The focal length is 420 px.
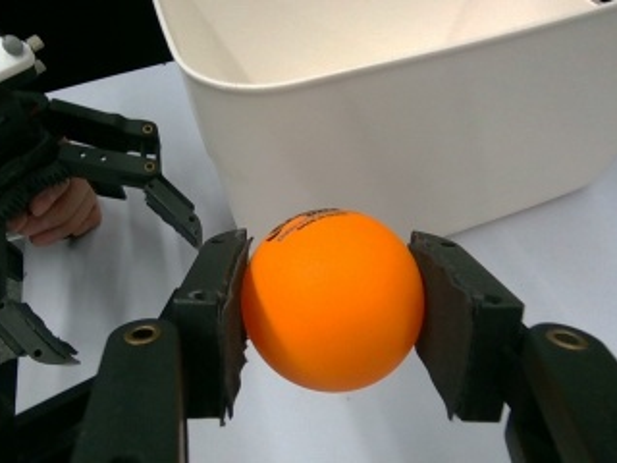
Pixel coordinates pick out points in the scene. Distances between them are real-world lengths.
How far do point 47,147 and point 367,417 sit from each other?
8.24 inches

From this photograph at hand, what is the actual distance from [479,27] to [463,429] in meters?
0.297

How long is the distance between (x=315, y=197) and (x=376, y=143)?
37 millimetres

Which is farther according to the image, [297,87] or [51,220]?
[51,220]

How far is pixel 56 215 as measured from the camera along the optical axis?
233mm

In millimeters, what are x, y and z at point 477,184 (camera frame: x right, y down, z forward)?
(88, -25, 223)

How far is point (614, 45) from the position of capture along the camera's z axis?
0.559ft

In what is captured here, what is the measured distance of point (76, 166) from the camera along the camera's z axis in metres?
0.206

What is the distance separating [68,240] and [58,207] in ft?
0.205

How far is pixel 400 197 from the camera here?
20.9 centimetres

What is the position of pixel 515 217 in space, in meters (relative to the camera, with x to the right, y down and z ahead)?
(0.136, -0.010, 0.282)

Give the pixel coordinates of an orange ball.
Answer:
(328, 299)

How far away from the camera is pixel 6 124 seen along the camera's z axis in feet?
0.590

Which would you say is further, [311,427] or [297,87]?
[311,427]

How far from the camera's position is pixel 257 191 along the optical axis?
0.596 ft

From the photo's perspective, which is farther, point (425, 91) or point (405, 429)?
point (405, 429)

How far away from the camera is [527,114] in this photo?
189mm

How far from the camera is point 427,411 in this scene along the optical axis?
215mm
